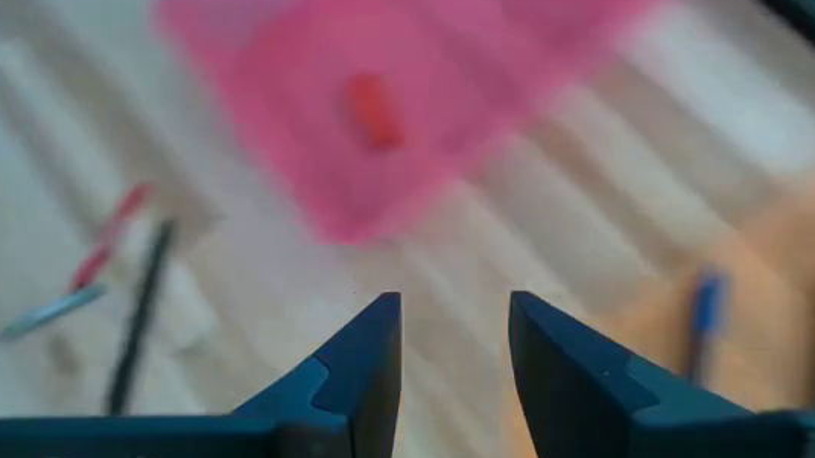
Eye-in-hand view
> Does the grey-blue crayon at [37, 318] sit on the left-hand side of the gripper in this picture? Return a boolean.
true
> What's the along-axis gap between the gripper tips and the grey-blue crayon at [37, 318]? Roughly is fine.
The grey-blue crayon at [37, 318]: 21 centimetres.
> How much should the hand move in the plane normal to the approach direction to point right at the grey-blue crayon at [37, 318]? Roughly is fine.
Shift 28 centimetres to the left and 13 centimetres down.
